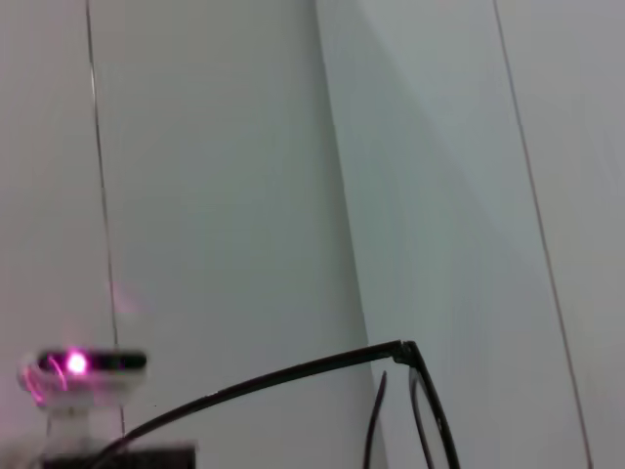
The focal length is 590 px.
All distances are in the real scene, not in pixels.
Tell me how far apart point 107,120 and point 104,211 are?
0.387ft

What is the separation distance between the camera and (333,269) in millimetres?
900

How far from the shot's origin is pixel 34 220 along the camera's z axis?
721 millimetres

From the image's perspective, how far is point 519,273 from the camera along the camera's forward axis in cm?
61.4

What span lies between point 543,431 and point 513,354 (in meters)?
0.081

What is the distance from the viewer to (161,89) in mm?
797

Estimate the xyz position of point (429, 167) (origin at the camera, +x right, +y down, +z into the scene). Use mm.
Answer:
(135, -84, 728)

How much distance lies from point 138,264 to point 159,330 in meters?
0.091

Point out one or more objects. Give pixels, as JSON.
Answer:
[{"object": "glasses", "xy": [414, 392]}]

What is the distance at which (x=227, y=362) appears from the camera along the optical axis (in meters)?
0.811

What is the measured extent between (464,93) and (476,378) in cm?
32.7

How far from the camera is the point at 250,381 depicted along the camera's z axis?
80.4 centimetres

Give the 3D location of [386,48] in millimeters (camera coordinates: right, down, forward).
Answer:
(87, -243, 770)

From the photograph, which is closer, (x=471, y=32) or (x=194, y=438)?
(x=471, y=32)

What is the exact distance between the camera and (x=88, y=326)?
2.408 feet

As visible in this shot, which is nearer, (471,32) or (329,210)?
(471,32)

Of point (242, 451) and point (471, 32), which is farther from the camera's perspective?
point (242, 451)

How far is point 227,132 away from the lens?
0.830 metres
